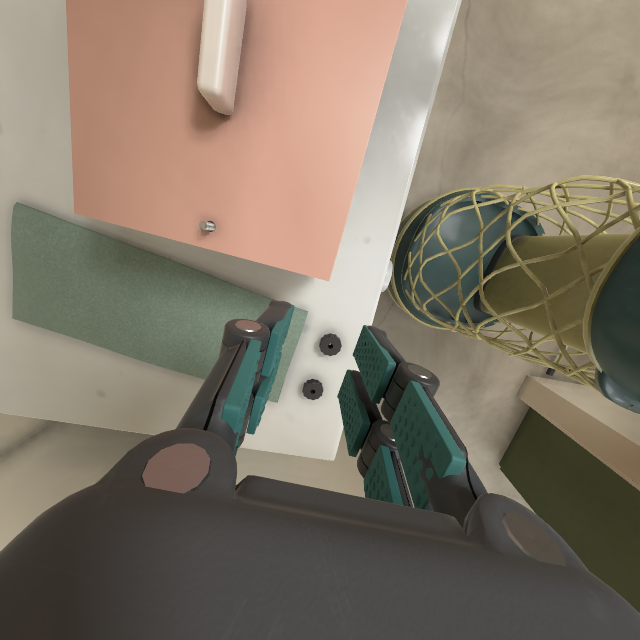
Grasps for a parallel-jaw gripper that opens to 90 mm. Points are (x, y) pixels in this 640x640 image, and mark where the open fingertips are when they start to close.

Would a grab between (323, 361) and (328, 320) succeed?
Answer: Yes

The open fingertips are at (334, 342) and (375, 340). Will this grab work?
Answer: No

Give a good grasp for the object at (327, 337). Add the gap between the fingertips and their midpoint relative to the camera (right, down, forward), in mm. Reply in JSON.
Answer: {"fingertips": [[312, 344], [348, 339]], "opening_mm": 48, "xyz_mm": [13, 29, 314]}

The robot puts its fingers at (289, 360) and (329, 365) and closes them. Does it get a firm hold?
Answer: No

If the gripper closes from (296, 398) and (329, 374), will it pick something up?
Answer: Yes

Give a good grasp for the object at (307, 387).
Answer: [[295, 386], [331, 386]]

